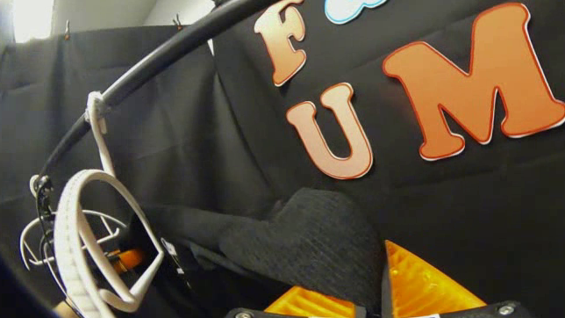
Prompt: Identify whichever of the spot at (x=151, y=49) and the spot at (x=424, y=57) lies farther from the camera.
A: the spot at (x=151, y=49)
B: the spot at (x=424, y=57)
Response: A

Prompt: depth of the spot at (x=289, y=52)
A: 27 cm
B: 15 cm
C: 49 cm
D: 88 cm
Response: D

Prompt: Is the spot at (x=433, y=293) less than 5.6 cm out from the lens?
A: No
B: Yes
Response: A

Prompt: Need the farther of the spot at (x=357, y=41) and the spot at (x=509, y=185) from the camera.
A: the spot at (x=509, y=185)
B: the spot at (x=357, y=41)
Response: B

